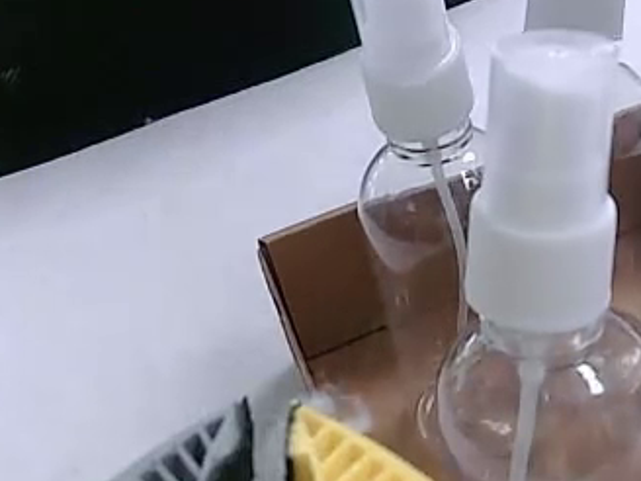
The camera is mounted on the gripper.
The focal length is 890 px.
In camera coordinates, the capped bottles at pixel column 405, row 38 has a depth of 16.5 centimetres.
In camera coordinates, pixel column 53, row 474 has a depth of 26.0 centimetres.
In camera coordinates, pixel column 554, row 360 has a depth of 13.7 centimetres.
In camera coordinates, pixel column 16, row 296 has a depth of 31.9 centimetres.
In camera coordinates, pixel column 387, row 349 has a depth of 26.4 centimetres.
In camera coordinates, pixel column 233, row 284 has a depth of 30.5 centimetres.
